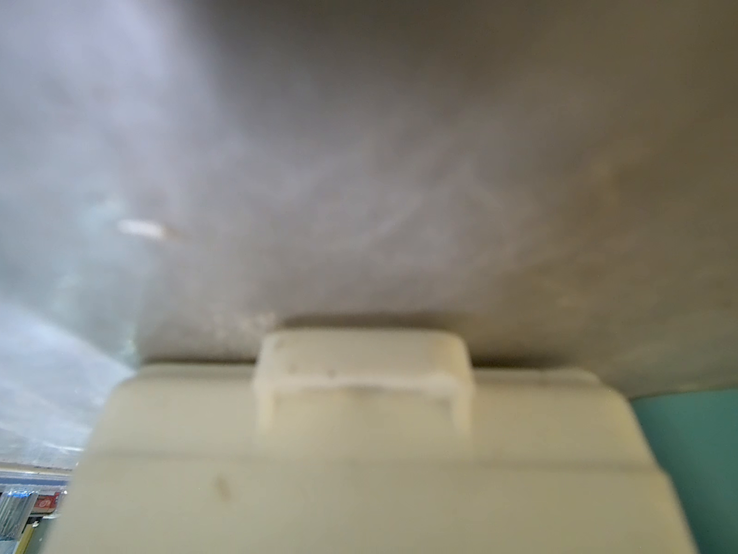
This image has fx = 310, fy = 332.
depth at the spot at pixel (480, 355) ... 8 cm
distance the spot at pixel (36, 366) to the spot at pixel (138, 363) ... 3 cm
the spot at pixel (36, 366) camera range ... 8 cm
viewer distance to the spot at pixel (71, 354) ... 7 cm
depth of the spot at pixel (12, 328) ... 6 cm
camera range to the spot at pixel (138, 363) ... 7 cm
